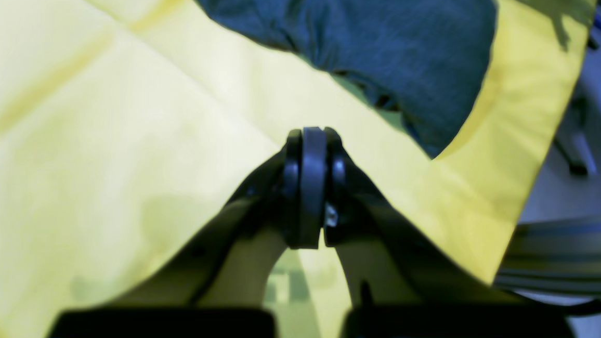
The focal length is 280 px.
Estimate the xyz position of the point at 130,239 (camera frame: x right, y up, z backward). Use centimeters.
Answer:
(-12.1, -5.0, -20.4)

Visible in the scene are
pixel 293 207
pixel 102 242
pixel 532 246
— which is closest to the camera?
pixel 293 207

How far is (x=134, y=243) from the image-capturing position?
20.4 centimetres

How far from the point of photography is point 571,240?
0.260 metres

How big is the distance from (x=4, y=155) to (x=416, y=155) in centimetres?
32.3

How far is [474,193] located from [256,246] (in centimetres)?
24.8

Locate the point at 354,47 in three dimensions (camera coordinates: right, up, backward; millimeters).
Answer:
(51, 113, -260)

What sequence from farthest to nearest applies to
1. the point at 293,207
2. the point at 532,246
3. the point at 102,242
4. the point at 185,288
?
the point at 532,246 > the point at 102,242 > the point at 293,207 > the point at 185,288

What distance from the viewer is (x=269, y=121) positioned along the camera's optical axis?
24.4 centimetres

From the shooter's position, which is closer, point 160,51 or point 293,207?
point 293,207

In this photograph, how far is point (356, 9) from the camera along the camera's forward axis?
10.67 inches

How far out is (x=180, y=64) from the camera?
0.247 metres

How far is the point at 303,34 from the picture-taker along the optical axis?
0.265 meters

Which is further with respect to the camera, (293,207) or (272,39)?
(272,39)

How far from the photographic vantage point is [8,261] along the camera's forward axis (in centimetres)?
18.8

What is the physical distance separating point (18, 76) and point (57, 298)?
0.170 meters

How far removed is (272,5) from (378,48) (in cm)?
10.9

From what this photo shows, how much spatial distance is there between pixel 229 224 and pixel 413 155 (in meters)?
0.223

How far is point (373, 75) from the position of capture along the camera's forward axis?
0.820 ft

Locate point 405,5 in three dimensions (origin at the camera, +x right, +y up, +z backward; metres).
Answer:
(0.102, 0.160, -0.270)

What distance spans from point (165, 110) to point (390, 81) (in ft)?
0.634

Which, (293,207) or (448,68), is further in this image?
(448,68)

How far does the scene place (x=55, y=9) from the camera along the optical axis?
0.781ft
